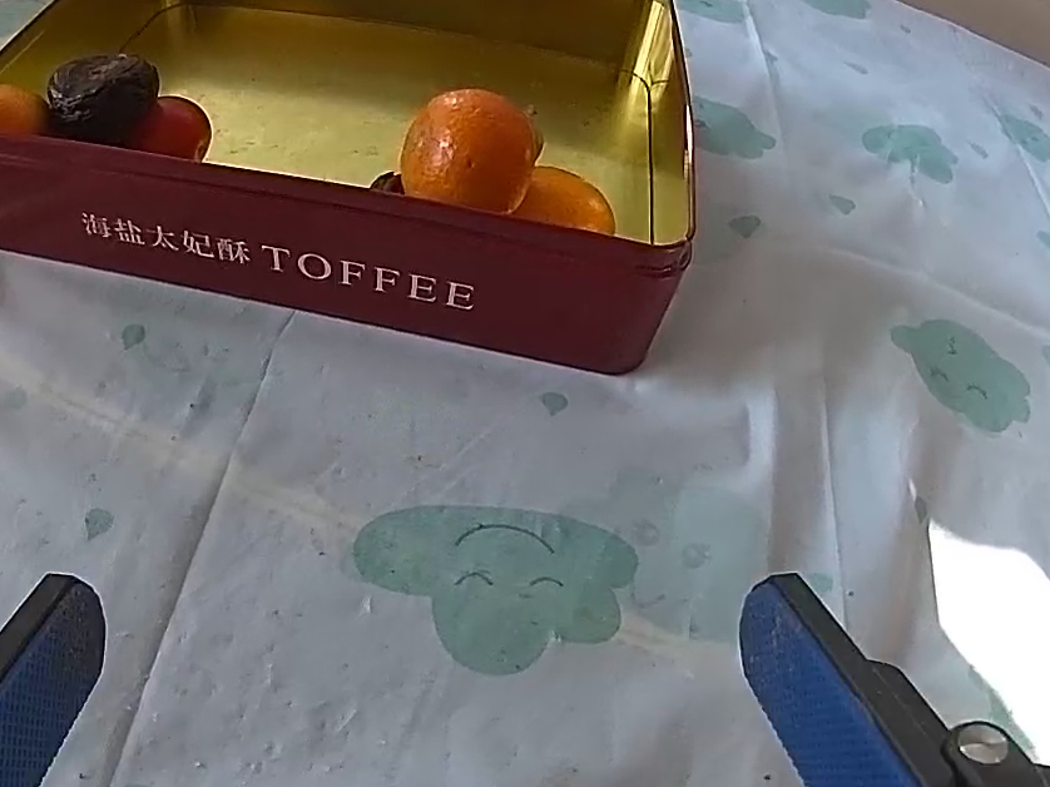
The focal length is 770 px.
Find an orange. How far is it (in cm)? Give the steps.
Pixel: (474, 144)
Edge pixels: (406, 134), (534, 160)
Span in the image = sqrt((534 - 406)^2 + (160 - 134)^2) = 131 px
Physical span: about 3.6 cm
Depth = focal length * physical span / span in the image = 770 * 3.6 / 131 = 21.2 cm
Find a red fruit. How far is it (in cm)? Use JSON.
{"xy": [174, 128], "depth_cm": 24.3}
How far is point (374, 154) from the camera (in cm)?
27.8
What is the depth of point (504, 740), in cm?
16.0
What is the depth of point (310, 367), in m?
0.218
